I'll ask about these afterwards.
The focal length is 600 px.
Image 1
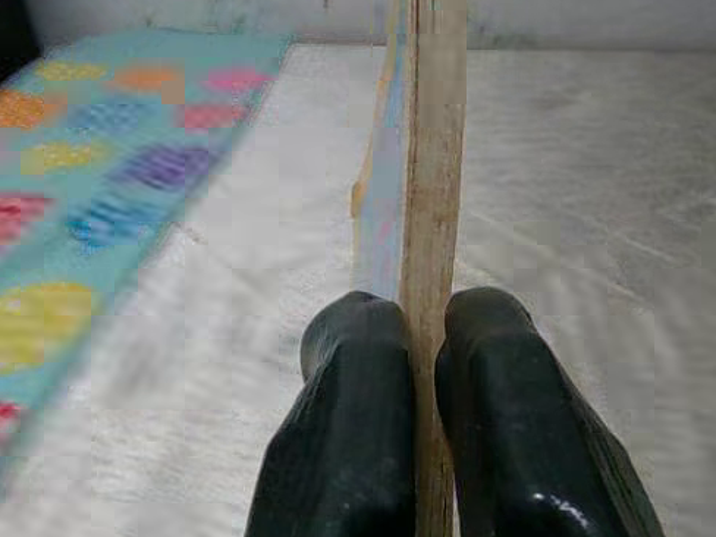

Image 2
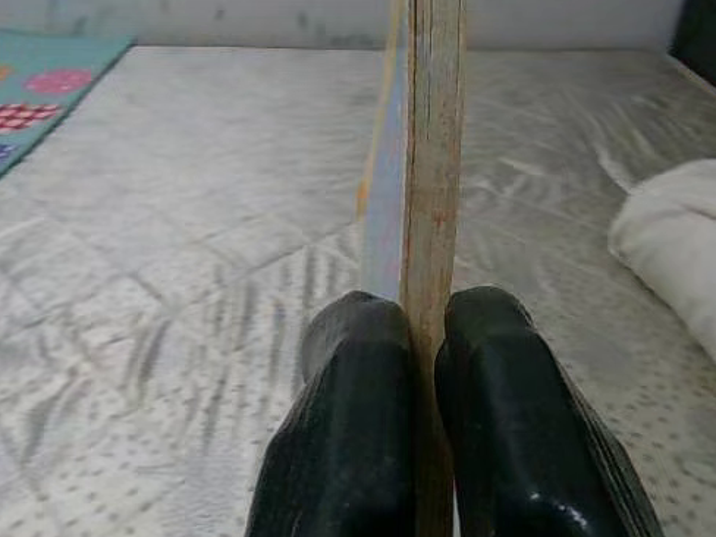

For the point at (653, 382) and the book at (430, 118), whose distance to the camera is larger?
The point at (653, 382).
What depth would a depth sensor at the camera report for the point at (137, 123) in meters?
1.013 metres.
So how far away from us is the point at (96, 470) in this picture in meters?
0.474 metres.
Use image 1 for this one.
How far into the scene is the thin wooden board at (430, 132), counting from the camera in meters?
0.090 metres.
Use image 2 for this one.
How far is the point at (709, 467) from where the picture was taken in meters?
0.475 metres.
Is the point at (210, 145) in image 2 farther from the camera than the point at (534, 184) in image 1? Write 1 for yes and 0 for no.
1
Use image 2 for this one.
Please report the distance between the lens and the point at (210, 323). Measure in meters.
0.612 metres.
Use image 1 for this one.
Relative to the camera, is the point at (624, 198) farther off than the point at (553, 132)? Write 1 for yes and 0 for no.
0
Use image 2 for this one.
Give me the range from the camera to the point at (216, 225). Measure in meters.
0.762 metres.
